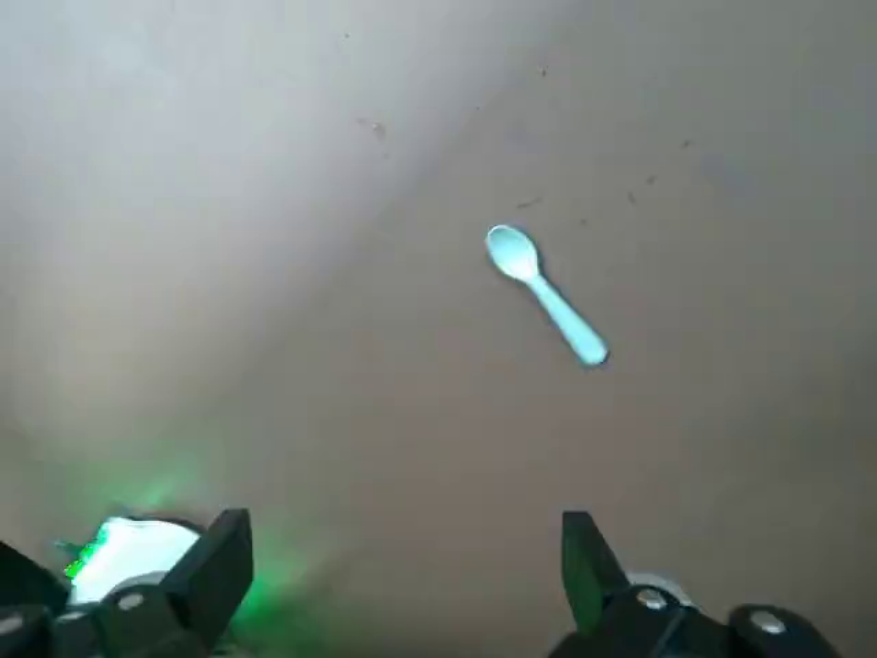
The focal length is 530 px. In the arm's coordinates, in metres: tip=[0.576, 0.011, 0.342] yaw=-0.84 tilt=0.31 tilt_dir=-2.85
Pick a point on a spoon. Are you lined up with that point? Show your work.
Spoon: at (513, 252)
Where the gripper would land: (483, 246)
Error right in the picture: about 0.026 m
Error up in the picture: about -0.005 m
Picture right, in the arm's axes = (cos(yaw), sin(yaw)) = (cos(-0.84), sin(-0.84)) = (0.667, -0.745)
Picture up, in the arm's axes = (-sin(yaw), cos(yaw)) = (0.745, 0.667)
Move = error right * picture right + error up * picture up = 0.026 * (0.667, -0.745) + (-0.005) * (0.745, 0.667) = (0.014, -0.023) m
Goal = tip + move = (0.576, 0.011) + (0.014, -0.023) = (0.590, -0.012) m
Length of the move = sqrt(0.014^2 + (-0.023)^2) = 0.027 m
Lined up (within 0.02 m)? 0.027 >= 0.02, so no
